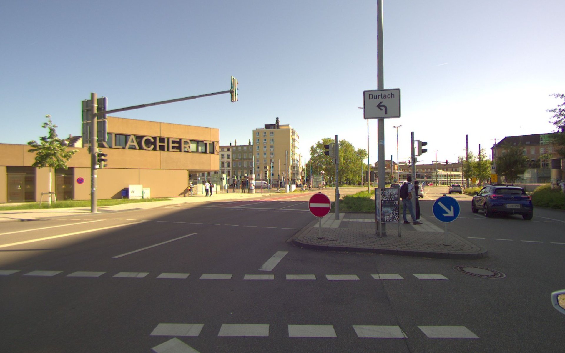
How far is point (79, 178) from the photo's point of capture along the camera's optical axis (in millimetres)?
25770

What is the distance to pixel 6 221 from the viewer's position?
1064cm

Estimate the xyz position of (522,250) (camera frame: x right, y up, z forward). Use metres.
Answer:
(5.48, -1.59, 6.67)

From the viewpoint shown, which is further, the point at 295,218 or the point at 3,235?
the point at 295,218

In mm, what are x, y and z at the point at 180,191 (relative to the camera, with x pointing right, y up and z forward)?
(-11116, -1334, 31009)

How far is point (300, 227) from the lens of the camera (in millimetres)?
9013

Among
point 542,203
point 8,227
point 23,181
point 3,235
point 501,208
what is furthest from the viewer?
point 23,181

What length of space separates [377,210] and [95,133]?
1570cm

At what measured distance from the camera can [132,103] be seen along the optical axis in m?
14.9

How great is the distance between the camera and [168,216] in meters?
11.8

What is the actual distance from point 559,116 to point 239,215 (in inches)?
816

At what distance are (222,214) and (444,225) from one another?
8991 millimetres

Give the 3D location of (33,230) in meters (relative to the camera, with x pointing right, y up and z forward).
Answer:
(-7.18, -1.41, 8.27)

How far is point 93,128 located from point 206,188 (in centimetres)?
1896

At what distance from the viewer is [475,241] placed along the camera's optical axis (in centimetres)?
741

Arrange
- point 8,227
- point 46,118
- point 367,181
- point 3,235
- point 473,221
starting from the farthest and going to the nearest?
point 367,181
point 46,118
point 473,221
point 8,227
point 3,235

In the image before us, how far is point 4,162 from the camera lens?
75.2ft

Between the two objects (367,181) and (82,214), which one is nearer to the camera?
(82,214)

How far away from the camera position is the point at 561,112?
59.6 ft

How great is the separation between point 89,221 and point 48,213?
5.26 m

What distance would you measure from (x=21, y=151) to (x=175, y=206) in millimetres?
16588

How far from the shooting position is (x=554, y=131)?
1727cm

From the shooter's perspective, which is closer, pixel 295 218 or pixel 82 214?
pixel 295 218
